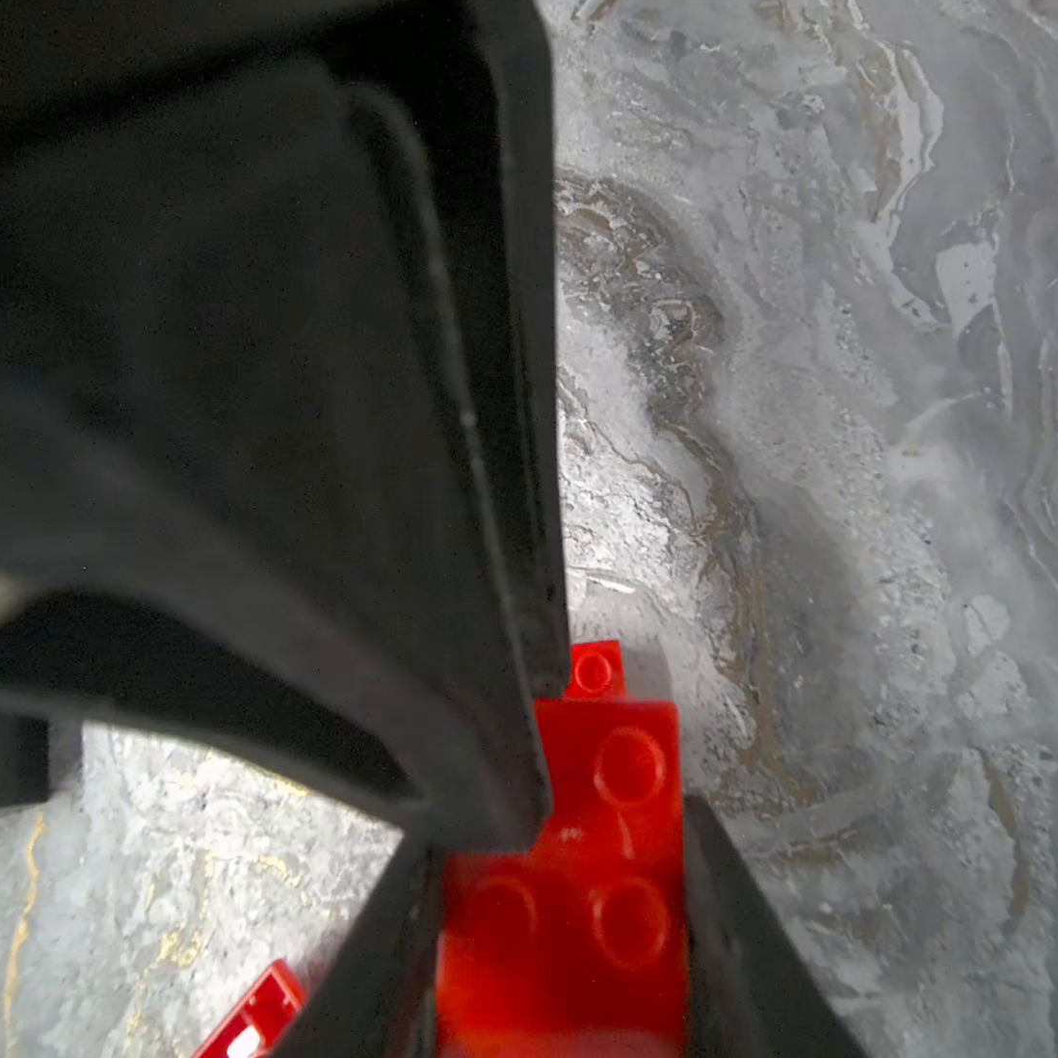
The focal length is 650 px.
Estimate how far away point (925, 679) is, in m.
0.18
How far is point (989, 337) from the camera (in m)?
0.21
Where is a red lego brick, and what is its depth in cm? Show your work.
Location: (562, 952)
Edges: (445, 871), (681, 867)
Size in the image = √((681 − 445)² + (871 − 867)²) = 236 px
Physical size ≈ 3.0 cm
Distance = focal length × physical size / size in the image = 650 × 3.0 / 236 = 8.3 cm
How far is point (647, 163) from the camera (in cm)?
24.0
